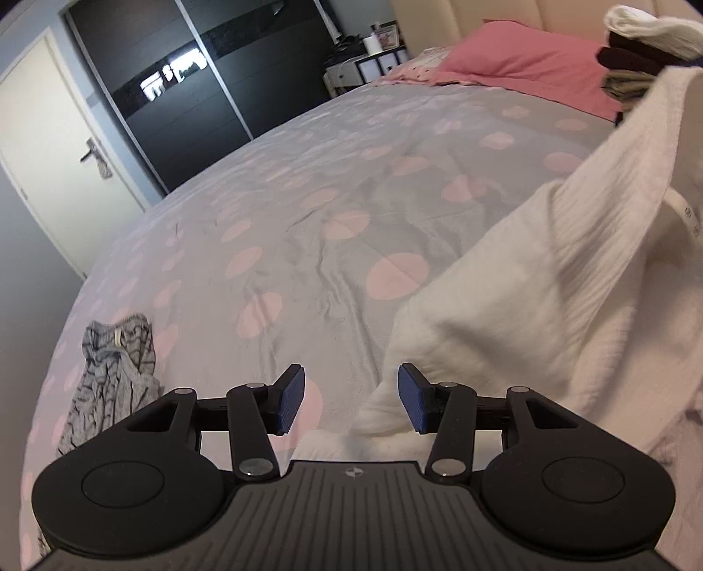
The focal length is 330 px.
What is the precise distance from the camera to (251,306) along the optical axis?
40.9 cm

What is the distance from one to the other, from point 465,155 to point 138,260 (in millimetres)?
875

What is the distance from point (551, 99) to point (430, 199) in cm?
53.0

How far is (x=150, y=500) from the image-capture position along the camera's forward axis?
4.3 centimetres

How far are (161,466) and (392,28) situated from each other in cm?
213.6

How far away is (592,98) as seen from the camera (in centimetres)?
48.9

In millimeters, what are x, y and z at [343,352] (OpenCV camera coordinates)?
(-9, 55, 301)

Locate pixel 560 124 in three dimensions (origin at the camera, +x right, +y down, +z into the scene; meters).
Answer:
(0.408, -0.331, 0.487)

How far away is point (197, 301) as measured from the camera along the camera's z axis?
1.567ft

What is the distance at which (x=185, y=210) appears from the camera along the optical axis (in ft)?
3.033

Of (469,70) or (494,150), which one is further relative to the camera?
(469,70)

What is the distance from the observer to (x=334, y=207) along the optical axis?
52.4 centimetres

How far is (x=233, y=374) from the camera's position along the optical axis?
13.15 inches

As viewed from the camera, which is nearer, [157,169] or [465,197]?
[465,197]

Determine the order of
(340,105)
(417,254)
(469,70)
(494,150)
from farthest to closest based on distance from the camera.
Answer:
(340,105), (469,70), (494,150), (417,254)

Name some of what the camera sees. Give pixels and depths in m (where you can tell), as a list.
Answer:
- pink pillow (523, 66): 0.664 m
- crumpled grey striped garment (112, 374): 0.375 m
- white door (57, 145)
- white ribbed garment (549, 281)

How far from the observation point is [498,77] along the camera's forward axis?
2.495 ft

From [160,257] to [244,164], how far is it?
0.488m
